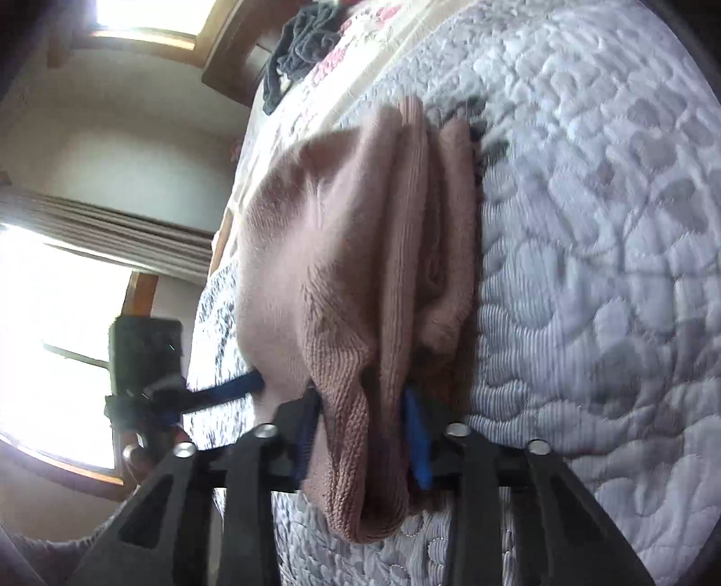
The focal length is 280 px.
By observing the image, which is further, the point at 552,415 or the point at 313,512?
the point at 313,512

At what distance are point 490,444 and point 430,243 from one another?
0.097 m

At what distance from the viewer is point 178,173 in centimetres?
146.9

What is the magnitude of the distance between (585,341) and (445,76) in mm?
227

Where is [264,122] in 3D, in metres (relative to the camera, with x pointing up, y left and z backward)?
(0.829, 0.427, -0.985)

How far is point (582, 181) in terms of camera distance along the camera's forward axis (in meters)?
0.079

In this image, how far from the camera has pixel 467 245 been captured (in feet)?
0.409

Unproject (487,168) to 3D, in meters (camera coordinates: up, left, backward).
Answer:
(0.076, -0.070, -0.126)

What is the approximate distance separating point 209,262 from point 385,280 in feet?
5.420

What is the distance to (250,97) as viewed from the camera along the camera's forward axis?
52.20 inches

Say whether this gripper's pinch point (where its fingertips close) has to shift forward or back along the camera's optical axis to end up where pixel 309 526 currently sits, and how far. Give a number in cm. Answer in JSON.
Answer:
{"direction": "forward", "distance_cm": 5.6}

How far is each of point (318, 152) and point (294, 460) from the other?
6.67 inches

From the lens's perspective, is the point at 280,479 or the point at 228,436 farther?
the point at 228,436

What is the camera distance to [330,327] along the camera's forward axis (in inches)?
4.35

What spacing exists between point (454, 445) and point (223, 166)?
88.97 inches

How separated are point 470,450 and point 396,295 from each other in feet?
0.224

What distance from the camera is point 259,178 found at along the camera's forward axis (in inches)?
28.34

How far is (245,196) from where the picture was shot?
0.841m

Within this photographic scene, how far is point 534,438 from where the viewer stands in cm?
7.8

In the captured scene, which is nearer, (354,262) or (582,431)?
(582,431)

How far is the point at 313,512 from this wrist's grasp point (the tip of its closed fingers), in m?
0.153

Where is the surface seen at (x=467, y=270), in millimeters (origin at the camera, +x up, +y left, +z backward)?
(17, -50, -123)

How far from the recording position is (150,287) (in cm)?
134.1

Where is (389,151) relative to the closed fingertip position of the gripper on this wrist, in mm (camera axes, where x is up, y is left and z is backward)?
(119, -14, -1)

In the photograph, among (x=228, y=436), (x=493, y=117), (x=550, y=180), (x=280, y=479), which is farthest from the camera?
(x=228, y=436)

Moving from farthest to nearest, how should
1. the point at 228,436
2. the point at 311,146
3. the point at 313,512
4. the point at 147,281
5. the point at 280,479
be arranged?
the point at 147,281 → the point at 228,436 → the point at 313,512 → the point at 311,146 → the point at 280,479

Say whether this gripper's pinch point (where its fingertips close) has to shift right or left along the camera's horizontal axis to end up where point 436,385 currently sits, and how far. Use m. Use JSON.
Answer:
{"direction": "right", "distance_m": 0.034}
